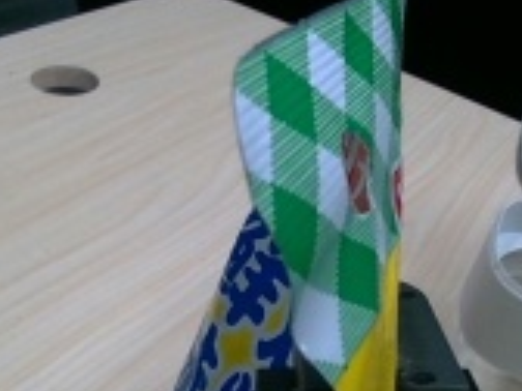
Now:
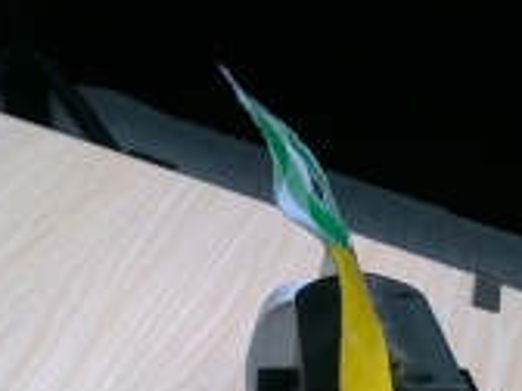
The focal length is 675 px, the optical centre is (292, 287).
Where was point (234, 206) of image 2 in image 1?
[431, 94]
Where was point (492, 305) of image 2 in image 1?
out of view
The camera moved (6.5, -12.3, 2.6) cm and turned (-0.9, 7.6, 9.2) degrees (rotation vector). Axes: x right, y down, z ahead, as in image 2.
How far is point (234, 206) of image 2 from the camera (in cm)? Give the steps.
Same point in image 1: (431, 94)
Lens distortion: small
Without the rotation = (431, 94) rotated by (0.9, -7.6, -9.2) degrees = (308, 73)
Parallax in y = 73 - 206 = -133 px
Pixels from centre = 73 - 287 = -214 px
Depth = (focal length * move down - pixels from centre * move ahead) / parallax = (675 * (-12.3) - (-214) * 2.6) / (-133) = (-8302.5 - (-556.4)) / (-133) = -7746.1 / (-133) = 58.2 cm
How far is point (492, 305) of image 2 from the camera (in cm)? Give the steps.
Same point in image 1: out of view, so can't triangulate
Estimated depth ≈ 52.7 cm
